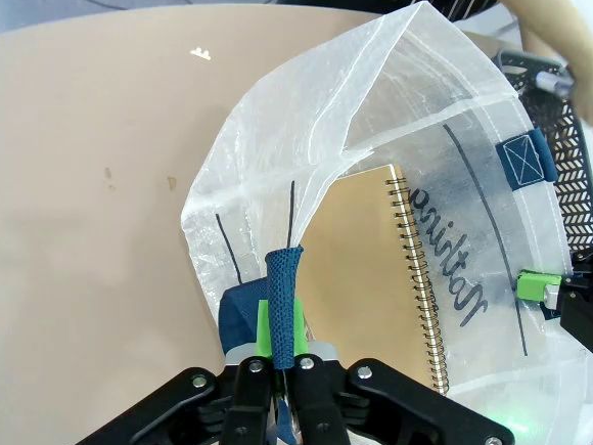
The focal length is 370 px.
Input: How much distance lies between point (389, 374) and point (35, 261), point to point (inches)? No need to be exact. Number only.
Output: 12
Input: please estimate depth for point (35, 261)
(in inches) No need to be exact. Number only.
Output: 11
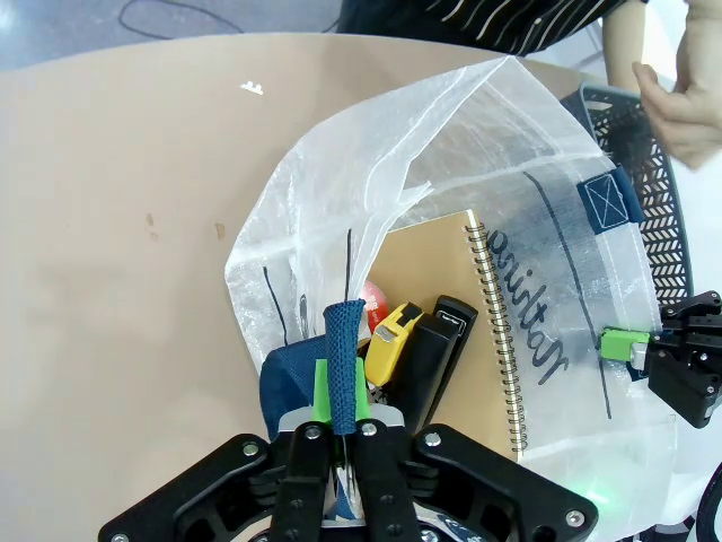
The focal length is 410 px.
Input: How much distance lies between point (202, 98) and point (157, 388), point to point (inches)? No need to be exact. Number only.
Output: 10
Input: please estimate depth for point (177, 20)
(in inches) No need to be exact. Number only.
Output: 45
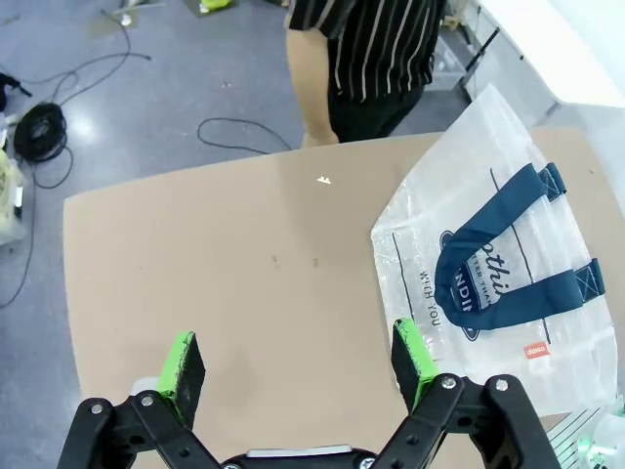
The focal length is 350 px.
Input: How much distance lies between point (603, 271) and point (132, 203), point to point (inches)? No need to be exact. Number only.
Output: 37
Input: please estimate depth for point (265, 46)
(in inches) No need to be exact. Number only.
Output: 75
